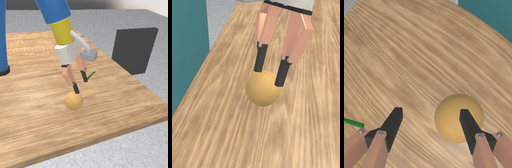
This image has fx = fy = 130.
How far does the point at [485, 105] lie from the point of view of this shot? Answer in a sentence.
The distance between the lens and the point at [485, 105] is 7.4 inches.

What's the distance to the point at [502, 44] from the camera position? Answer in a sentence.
Measured from the camera, the point at [502, 44] is 7.3 inches away.

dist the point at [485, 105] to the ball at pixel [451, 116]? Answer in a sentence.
From the point at [485, 105] to the ball at pixel [451, 116] it is 3.3 inches.

